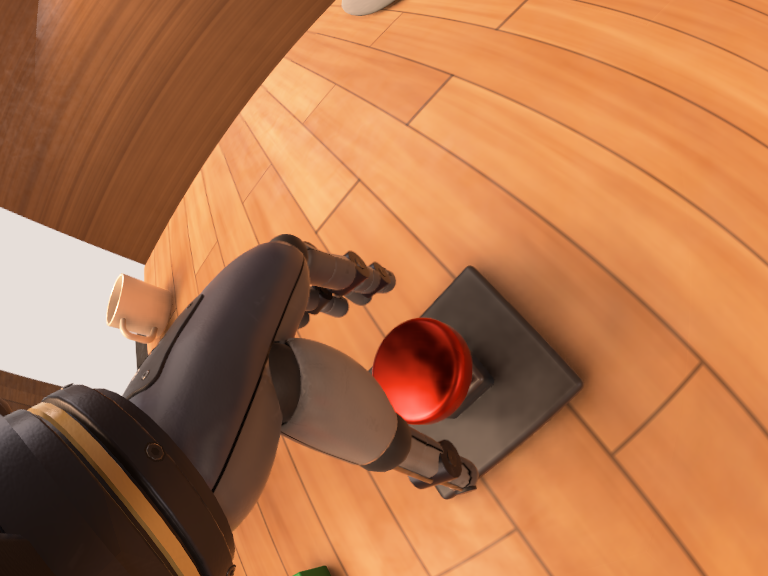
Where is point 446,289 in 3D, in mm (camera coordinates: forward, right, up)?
(257, 42, -1)

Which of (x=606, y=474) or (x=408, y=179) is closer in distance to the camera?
(x=606, y=474)

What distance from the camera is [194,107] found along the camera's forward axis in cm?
190.4

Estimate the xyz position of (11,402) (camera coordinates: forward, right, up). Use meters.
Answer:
(2.114, -3.153, -0.969)

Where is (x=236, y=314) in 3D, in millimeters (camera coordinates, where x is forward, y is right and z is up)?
(95, -38, -7)

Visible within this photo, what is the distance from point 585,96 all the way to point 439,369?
229mm

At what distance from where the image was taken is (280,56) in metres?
1.95

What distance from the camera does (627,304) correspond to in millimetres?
191

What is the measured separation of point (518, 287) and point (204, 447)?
212mm

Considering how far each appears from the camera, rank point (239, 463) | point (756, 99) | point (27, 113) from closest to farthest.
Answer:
point (239, 463)
point (756, 99)
point (27, 113)

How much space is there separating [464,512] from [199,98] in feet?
7.73

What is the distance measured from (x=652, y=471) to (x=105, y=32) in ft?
8.06

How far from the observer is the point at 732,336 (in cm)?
14.7

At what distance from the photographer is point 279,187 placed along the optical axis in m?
0.47

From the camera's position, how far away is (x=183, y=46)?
1640 millimetres

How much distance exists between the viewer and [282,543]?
0.29m

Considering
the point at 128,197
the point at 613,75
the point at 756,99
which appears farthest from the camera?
the point at 128,197

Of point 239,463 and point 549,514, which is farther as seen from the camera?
point 549,514

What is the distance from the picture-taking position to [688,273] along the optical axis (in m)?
0.17

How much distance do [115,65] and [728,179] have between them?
2406 millimetres

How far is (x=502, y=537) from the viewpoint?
191mm

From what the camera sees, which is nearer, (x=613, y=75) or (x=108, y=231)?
(x=613, y=75)

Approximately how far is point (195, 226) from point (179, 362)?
621mm
